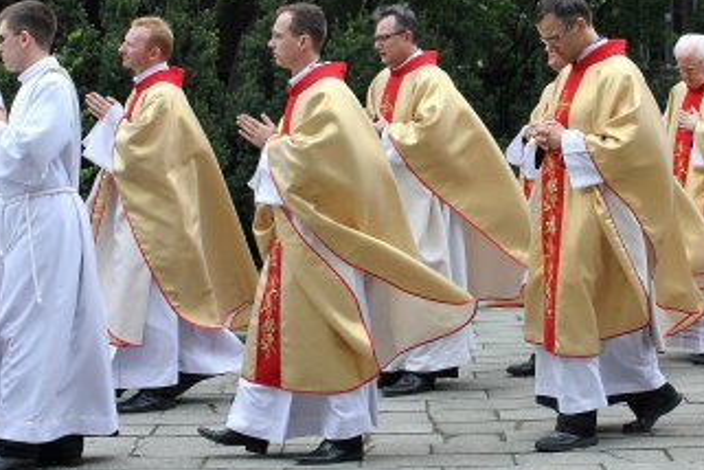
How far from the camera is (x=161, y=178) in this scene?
10814mm

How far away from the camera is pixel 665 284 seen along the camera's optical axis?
9.40 meters

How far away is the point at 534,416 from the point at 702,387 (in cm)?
149

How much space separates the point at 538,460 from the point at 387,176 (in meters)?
1.38

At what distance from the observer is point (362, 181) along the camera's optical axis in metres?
8.84

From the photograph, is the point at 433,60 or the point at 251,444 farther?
the point at 433,60

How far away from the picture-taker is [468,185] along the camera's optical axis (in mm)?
11326

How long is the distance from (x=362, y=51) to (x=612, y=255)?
906 centimetres

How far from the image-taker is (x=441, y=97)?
438 inches

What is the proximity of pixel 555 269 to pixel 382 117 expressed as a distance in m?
2.79

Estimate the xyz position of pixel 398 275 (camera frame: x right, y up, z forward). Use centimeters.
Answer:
(20, -17, 891)

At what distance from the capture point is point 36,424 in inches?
336

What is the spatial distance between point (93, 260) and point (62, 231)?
0.75 feet

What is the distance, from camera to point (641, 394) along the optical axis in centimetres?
943

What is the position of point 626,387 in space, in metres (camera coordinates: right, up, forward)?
(1.24, -0.69, 9.39)

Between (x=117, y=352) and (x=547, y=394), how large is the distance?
8.57 ft

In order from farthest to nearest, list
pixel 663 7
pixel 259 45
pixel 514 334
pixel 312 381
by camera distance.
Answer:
pixel 663 7, pixel 259 45, pixel 514 334, pixel 312 381

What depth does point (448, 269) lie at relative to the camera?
11.5 metres

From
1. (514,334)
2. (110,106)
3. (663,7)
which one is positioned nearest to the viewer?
(110,106)

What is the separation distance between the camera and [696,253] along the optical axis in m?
11.0

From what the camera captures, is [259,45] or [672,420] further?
[259,45]

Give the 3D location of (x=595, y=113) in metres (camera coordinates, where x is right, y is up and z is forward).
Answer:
(1.09, 0.55, 9.28)

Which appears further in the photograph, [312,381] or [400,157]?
[400,157]
